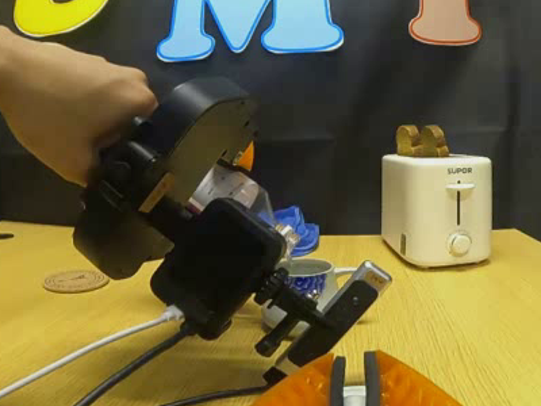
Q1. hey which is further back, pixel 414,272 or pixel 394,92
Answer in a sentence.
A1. Depth comparison of pixel 414,272 and pixel 394,92: the farther is pixel 394,92.

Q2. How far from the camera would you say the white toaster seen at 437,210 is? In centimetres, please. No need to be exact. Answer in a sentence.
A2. From the lens, the white toaster seen at 437,210 is about 53 centimeters away.

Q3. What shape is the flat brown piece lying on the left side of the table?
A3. It is round, like a disc.

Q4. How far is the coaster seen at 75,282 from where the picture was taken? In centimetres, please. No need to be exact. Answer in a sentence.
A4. The coaster seen at 75,282 lies at roughly 53 centimeters from the camera.

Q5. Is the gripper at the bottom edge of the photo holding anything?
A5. No, the orange gripper at the bottom doesn't appear to be holding anything.

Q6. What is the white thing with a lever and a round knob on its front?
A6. A toaster.

